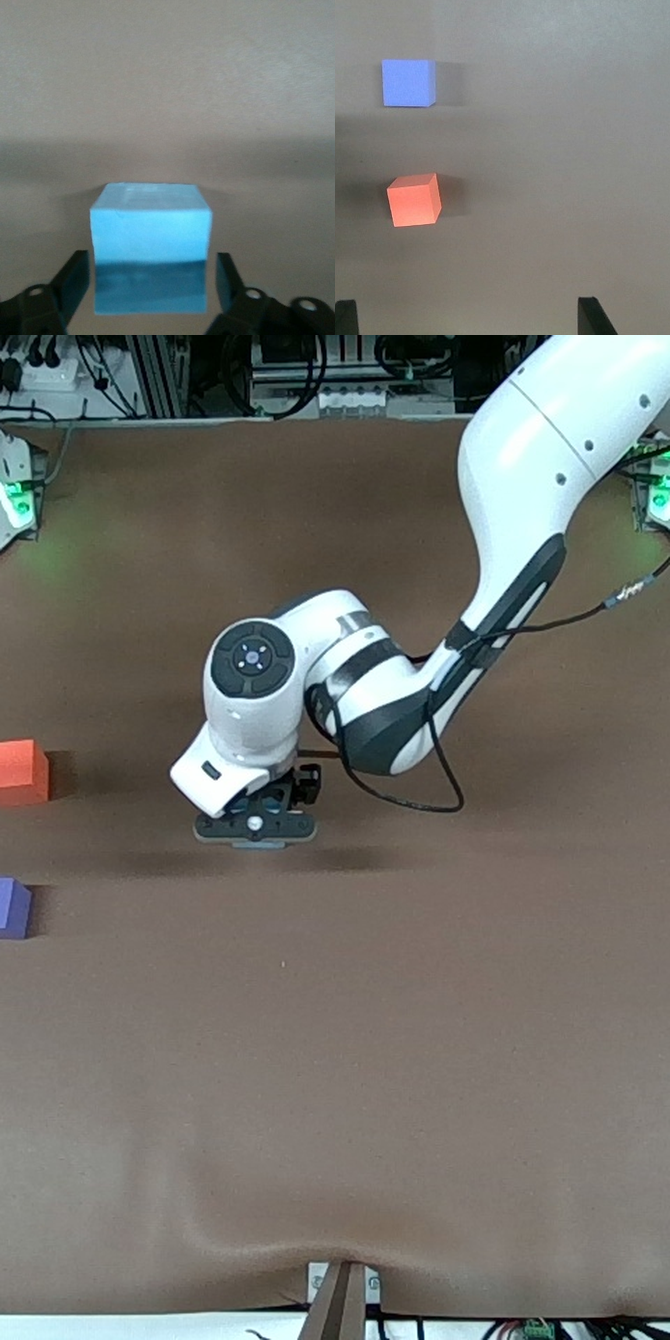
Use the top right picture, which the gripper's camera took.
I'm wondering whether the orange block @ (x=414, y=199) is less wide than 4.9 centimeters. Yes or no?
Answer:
No
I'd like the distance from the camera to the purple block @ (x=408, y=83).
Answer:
50.4 centimeters
